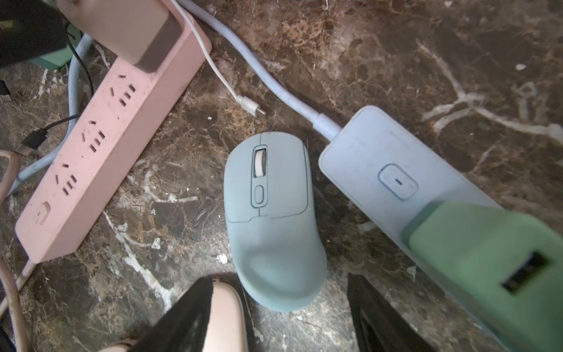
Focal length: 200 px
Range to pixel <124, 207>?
17.9 centimetres
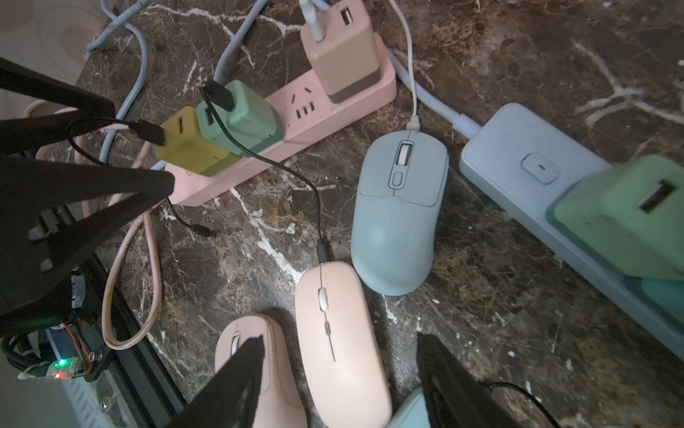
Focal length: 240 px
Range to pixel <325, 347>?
16.7 centimetres
